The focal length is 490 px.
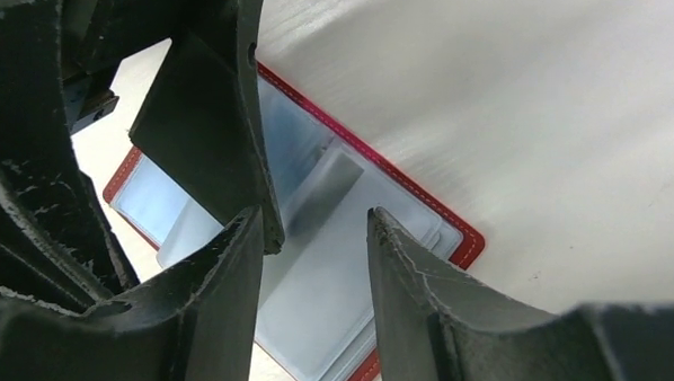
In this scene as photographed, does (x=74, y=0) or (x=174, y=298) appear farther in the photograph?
(x=74, y=0)

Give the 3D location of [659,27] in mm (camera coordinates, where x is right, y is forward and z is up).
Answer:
(127, 192, 64)

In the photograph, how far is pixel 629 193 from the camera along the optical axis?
0.647ft

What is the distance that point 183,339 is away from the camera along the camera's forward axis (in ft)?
0.207

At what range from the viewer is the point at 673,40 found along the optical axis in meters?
0.191

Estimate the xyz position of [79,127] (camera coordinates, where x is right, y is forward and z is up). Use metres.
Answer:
(-0.091, 0.167, 0.022)

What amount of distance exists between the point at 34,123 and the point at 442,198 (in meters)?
0.162

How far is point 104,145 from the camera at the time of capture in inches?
9.66

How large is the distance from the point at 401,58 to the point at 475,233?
0.270ft

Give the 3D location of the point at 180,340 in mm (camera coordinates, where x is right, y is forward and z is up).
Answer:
(-20, 62, -19)

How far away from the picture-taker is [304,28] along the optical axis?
8.74 inches

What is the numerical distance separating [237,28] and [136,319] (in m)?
0.111

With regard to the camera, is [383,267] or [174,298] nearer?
[174,298]

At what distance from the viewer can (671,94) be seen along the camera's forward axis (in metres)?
0.192

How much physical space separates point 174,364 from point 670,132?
0.675 ft

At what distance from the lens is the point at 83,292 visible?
0.119m

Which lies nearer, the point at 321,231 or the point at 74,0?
the point at 74,0

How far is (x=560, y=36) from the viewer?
19.9cm

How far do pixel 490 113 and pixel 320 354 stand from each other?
128 millimetres

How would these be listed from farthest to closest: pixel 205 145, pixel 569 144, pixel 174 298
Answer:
pixel 569 144
pixel 205 145
pixel 174 298

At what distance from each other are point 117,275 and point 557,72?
180 mm

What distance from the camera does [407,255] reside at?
104mm

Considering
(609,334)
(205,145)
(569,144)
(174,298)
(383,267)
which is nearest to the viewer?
(609,334)
